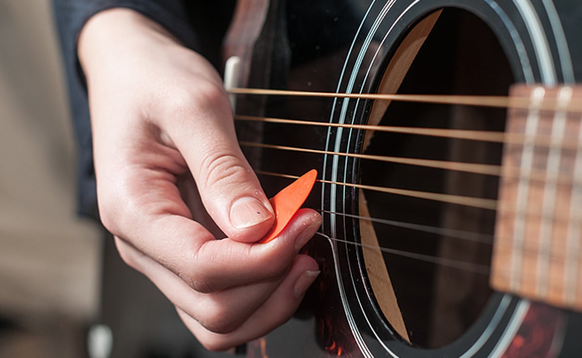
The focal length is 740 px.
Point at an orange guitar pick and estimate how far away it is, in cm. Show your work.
Pixel: (290, 203)
Opposite edges: (262, 242), (312, 169)
Apparent size = √((312 - 262)² + (242 - 169)²) = 88 px
Real size ≈ 2.0 cm
Depth = focal length · real size / apparent size = 740 · 2.0 / 88 = 16.8 cm
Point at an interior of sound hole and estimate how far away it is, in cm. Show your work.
Pixel: (416, 279)
Opposite edges: (423, 346), (456, 8)
Apparent size = √((456 - 423)² + (346 - 8)²) = 340 px
Real size ≈ 11.8 cm
Depth = focal length · real size / apparent size = 740 · 11.8 / 340 = 25.7 cm
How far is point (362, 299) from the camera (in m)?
0.179
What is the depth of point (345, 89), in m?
0.184
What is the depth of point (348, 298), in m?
0.179
